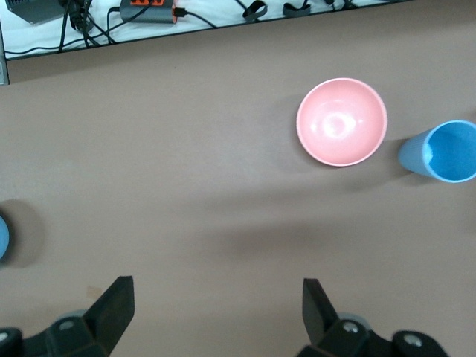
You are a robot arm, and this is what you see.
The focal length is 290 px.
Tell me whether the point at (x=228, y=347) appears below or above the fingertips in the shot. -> below
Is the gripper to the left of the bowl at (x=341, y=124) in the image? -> yep
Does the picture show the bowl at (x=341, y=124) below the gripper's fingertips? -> nope
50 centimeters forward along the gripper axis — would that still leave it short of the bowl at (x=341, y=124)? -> nope
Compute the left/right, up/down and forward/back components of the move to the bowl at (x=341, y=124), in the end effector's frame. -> 18.4 centimeters to the right, 11.4 centimeters up and 33.2 centimeters forward
